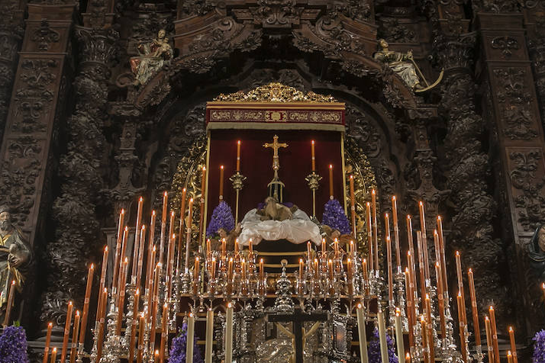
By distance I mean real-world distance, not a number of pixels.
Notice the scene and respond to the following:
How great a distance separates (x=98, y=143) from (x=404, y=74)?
16.8 ft

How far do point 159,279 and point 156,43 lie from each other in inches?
205

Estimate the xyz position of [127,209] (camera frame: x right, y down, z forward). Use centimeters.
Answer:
(-213, 41, 1041)

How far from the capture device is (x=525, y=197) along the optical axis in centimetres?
990

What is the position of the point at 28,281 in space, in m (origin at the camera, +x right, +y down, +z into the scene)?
(-3.18, 1.30, 9.32)

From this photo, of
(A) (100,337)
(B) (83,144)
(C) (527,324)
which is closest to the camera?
(A) (100,337)

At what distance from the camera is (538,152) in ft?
33.7

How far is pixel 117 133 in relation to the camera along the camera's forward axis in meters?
11.4

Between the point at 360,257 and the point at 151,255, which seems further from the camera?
the point at 360,257

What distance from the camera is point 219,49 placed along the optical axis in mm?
11812

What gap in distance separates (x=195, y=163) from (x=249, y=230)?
240 centimetres

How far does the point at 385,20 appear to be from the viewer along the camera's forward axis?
12881mm

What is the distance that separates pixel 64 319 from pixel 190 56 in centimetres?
478

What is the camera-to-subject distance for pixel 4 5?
38.6 ft

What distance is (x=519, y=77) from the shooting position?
36.0 ft

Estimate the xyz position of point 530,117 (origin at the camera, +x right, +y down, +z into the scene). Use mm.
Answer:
(3903, -966, 10569)

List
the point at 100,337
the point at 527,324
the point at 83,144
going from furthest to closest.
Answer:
the point at 83,144 > the point at 527,324 > the point at 100,337

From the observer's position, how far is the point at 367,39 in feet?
40.0

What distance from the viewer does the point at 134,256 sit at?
930cm

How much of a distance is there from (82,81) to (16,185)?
2.13 meters

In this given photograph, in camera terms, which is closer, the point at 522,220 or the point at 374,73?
the point at 522,220

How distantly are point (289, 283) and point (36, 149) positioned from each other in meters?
4.69

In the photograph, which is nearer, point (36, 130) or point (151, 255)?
point (151, 255)
